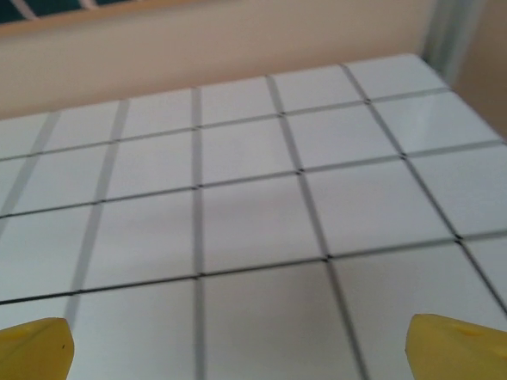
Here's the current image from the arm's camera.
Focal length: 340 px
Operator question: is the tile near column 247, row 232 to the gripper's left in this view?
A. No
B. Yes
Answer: A
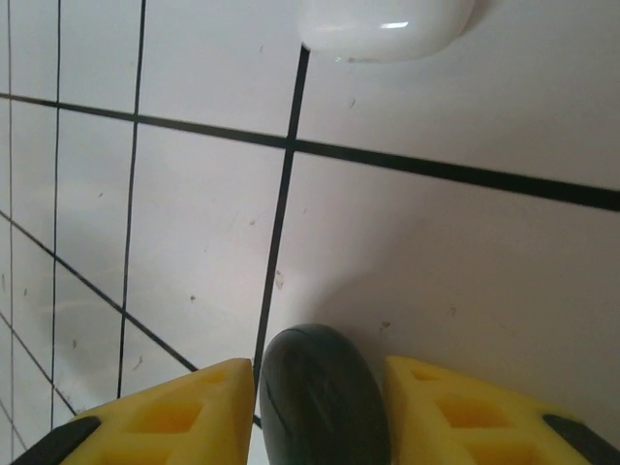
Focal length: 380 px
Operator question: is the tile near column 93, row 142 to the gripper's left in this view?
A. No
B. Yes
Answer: B
